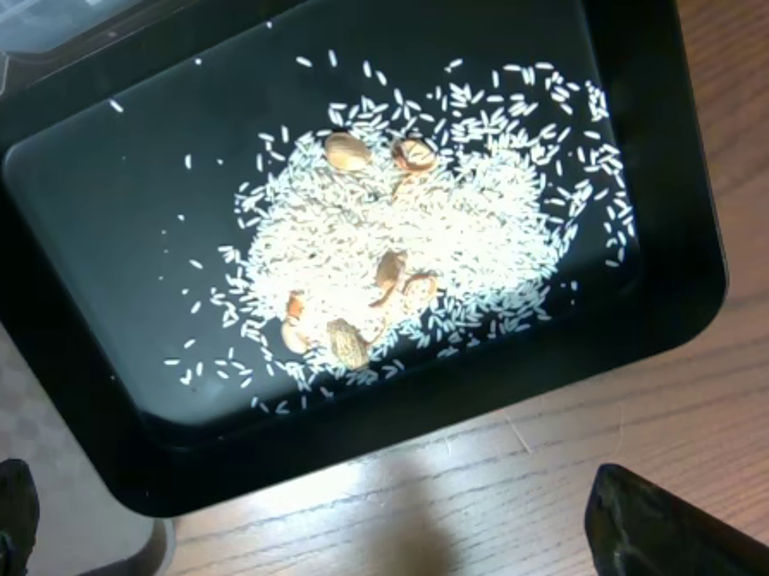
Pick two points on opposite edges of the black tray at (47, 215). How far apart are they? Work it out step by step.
Actual span ~ 26.8 cm
Edges: (3, 320), (690, 91)
Apparent span = sqrt((690 - 3)**2 + (320 - 91)**2) = 724 px
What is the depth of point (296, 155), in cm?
23.6
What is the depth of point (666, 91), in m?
0.196
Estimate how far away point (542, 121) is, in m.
0.229
